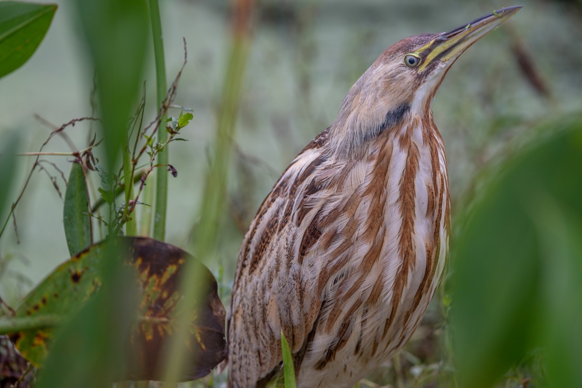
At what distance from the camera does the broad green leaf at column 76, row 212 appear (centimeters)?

That's 77.2 centimeters.

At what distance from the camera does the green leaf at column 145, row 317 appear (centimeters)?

That's 66.4 centimeters.

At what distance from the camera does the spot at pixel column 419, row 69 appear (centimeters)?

That's 74.1 centimeters.

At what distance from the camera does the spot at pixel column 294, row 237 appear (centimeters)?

That's 77.5 centimeters.

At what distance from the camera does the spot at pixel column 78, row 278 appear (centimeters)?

That's 65.1 centimeters.

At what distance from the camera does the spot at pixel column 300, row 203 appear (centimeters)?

That's 76.6 centimeters.

